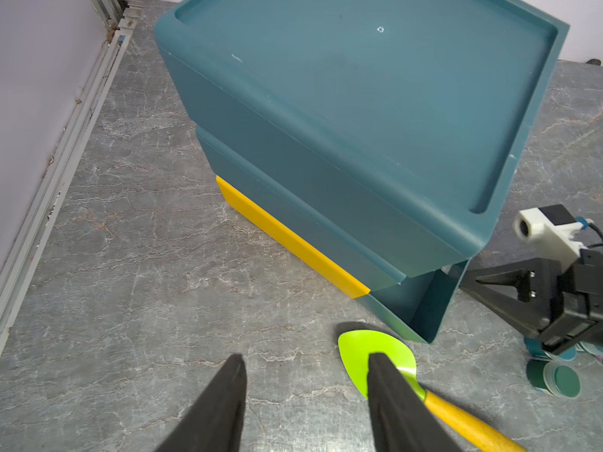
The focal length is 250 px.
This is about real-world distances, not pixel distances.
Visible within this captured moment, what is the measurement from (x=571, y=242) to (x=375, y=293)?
0.19 meters

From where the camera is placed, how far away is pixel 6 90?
12.95 inches

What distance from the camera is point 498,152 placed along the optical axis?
0.14 meters

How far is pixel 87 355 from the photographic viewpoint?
27.8 cm

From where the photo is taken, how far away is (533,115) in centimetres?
14.3

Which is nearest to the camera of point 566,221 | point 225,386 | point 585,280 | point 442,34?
point 225,386

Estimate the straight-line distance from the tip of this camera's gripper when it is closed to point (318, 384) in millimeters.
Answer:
225

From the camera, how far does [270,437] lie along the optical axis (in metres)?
0.27

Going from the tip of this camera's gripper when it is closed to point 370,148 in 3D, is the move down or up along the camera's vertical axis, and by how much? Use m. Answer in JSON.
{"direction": "up", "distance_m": 0.085}

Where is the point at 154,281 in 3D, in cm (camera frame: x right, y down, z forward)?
(-17.7, 6.2, 30.8)

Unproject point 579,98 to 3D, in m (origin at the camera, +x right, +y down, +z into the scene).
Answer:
(0.538, -0.232, 0.482)

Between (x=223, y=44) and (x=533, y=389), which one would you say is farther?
(x=533, y=389)

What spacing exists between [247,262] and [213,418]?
0.26 metres

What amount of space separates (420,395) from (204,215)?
326 millimetres

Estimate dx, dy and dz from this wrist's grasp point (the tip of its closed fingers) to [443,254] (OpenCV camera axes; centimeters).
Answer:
(7.3, -3.5, 3.6)

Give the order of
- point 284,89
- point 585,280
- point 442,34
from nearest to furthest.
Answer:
1. point 284,89
2. point 442,34
3. point 585,280

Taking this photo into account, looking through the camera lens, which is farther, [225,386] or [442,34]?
[442,34]

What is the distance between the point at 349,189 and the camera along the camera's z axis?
0.14 meters

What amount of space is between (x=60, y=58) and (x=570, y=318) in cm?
70.9

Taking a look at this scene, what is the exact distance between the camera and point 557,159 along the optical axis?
1.400ft

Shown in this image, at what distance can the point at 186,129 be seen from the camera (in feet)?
1.25

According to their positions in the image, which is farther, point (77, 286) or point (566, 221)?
point (77, 286)

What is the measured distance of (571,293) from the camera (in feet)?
0.70

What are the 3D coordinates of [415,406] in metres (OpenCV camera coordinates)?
(0.030, 0.045, 0.068)

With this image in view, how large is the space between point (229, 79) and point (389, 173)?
3.79 inches

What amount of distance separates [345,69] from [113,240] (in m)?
0.33

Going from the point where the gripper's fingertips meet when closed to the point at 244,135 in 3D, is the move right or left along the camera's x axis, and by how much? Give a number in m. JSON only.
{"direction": "left", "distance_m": 0.038}
